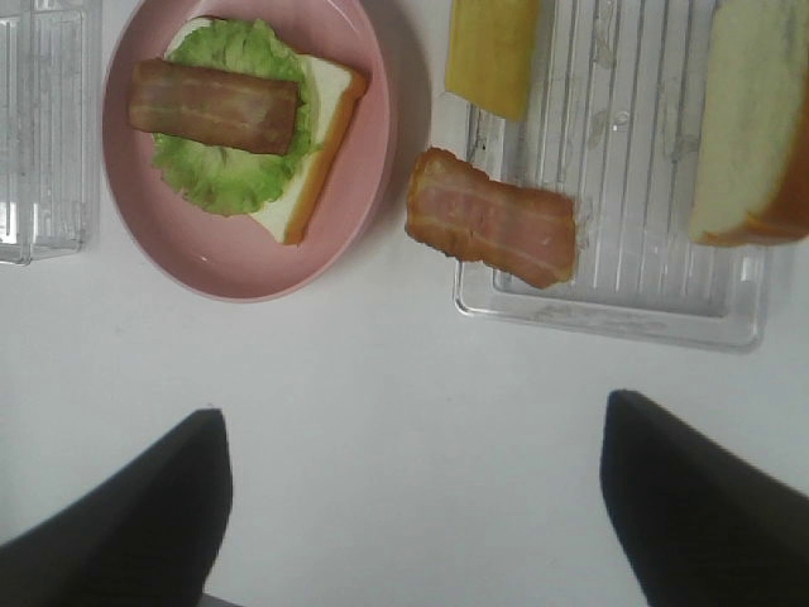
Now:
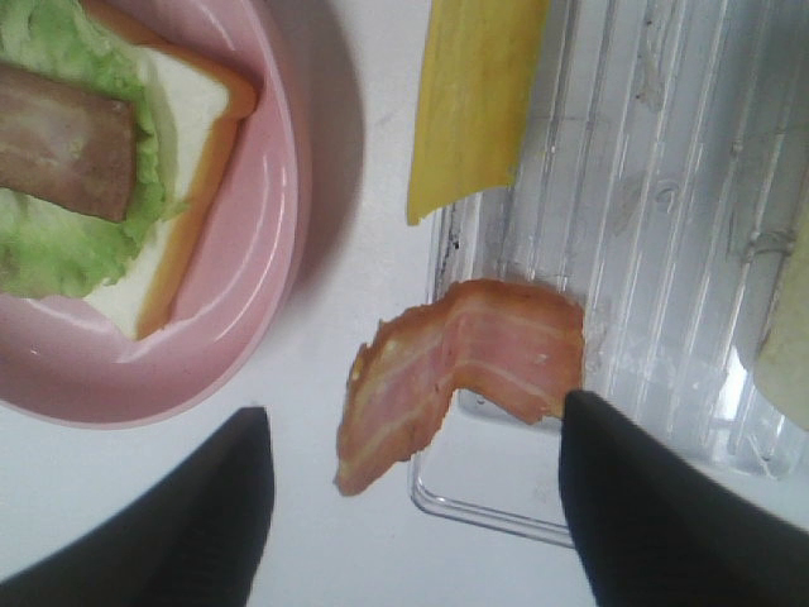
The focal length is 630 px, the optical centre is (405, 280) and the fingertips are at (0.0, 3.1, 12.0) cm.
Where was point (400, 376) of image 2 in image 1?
[444, 193]
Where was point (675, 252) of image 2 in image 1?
[631, 160]
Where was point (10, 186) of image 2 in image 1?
[219, 143]
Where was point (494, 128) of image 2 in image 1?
[507, 83]
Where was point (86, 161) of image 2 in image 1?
[267, 121]
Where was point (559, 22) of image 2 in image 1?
[545, 24]
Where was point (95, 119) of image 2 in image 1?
[274, 95]
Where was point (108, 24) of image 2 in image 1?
[286, 43]
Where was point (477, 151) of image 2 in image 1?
[494, 86]
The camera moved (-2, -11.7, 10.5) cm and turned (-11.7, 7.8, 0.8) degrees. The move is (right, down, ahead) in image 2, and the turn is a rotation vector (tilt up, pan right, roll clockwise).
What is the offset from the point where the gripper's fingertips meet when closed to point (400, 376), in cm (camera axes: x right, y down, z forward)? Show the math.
Match in image 1: (444, 193)
Lens distortion: small
Corrected for the turn = (444, 193) rotated by (11.7, -7.8, -0.8) degrees = (355, 56)
Disparity in y = 56 - 376 = -320 px
Pixels from centre = 56 - 280 = -224 px
Depth = (focal length * move down - pixels from centre * move ahead) / disparity = (630 * (-11.7) - (-224) * 10.5) / (-320) = (-7371 - (-2352)) / (-320) = -5019 / (-320) = 15.7 cm
Right of the camera = (x - centre x) * depth / focal length = (400 - 405) * 15.7 / 630 = -0.1 cm
Down from the camera = (y - centre y) * depth / focal length = (376 - 280) * 15.7 / 630 = 2.4 cm
From the fingertips = (right, down, depth) - fingertips = (-0.1, 2.4, 15.7) - (0.0, 3.1, 12.0) = (-0.1, -0.7, 3.7) cm
Would the fingertips close on that exact spot? no
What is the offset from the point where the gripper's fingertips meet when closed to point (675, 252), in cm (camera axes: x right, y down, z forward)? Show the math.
Match in image 1: (631, 160)
Lens distortion: small
Corrected for the turn = (631, 160) rotated by (11.7, -7.8, -0.8) degrees = (546, 24)
Disparity in y = 24 - 252 = -228 px
Pixels from centre = 24 - 280 = -256 px
Depth = (focal length * move down - pixels from centre * move ahead) / disparity = (630 * (-11.7) - (-256) * 10.5) / (-228) = (-7371 - (-2688)) / (-228) = -4683 / (-228) = 20.5 cm
Right of the camera = (x - centre x) * depth / focal length = (675 - 405) * 20.5 / 630 = 8.8 cm
Down from the camera = (y - centre y) * depth / focal length = (252 - 280) * 20.5 / 630 = -0.9 cm
From the fingertips = (right, down, depth) - fingertips = (8.8, -0.9, 20.5) - (0.0, 3.1, 12.0) = (8.8, -4.0, 8.5) cm
Would the fingertips close on that exact spot? no
